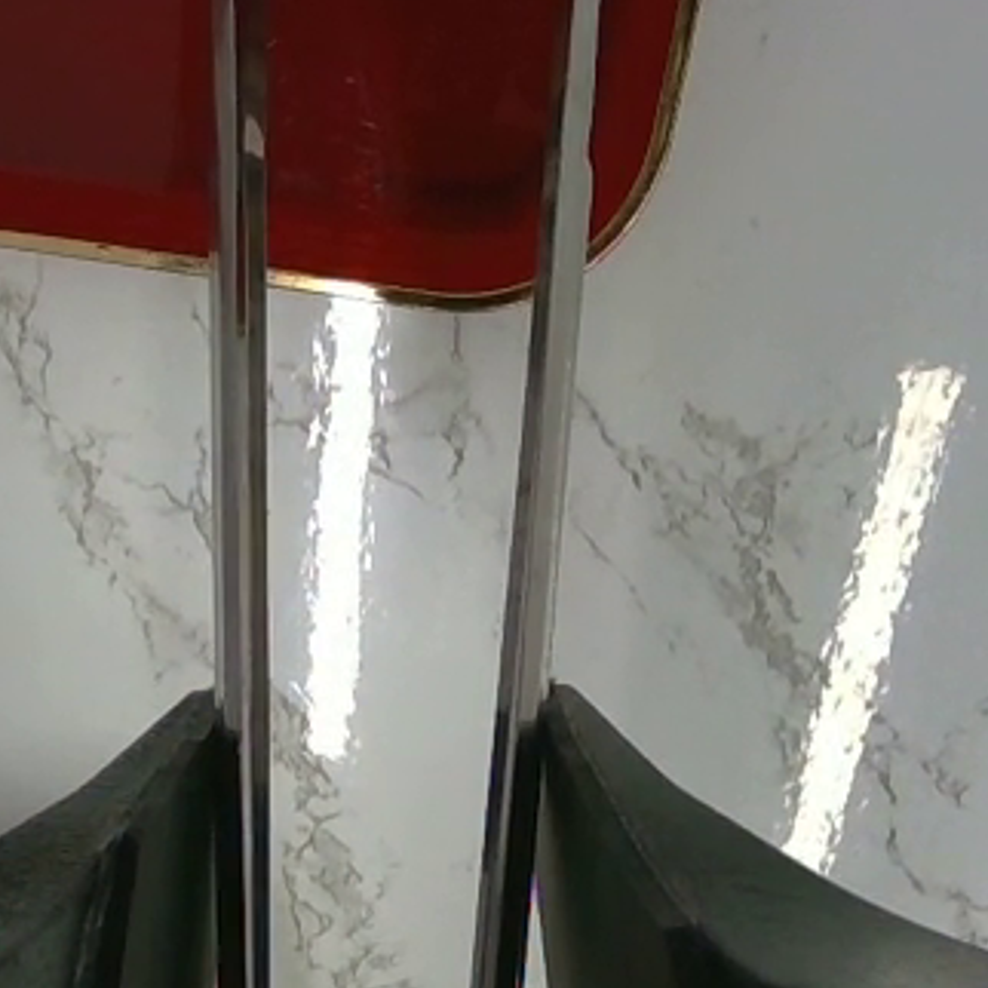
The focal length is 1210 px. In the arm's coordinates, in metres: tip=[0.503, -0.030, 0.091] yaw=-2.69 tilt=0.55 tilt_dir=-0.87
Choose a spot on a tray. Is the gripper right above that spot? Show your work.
Tray: at (406, 99)
Where the gripper would land: (443, 525)
Error right in the image ~ -0.006 m
Error up in the image ~ 0.073 m
Image right, in the arm's axes = (cos(yaw), sin(yaw)) = (cos(-2.69), sin(-2.69)) = (-0.900, -0.436)
Image up, in the arm's axes = (-sin(yaw), cos(yaw)) = (0.436, -0.900)
Move = error right * image right + error up * image up = -0.006 * (-0.900, -0.436) + 0.073 * (0.436, -0.900) = (0.037, -0.063) m
New position = tip + move = (0.503, -0.030) + (0.037, -0.063) = (0.540, -0.093) m
Distance to move = sqrt(0.037**2 + (-0.063)**2) = 0.073 m
Lined up (within 0.02 m)? 0.073 >= 0.02, so no
